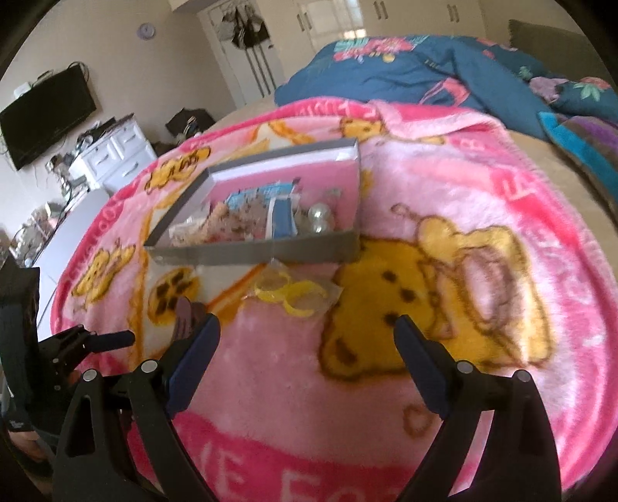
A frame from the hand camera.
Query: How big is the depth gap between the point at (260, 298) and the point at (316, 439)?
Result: roughly 0.101 m
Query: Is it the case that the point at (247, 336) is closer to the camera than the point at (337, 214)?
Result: yes
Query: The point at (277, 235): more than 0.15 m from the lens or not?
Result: yes
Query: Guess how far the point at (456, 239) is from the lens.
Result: roughly 0.201 m
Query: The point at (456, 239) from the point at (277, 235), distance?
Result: roughly 0.179 m
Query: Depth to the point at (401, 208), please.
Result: roughly 0.252 m
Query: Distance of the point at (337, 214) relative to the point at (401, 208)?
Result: roughly 0.076 m
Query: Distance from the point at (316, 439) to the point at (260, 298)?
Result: roughly 0.139 m
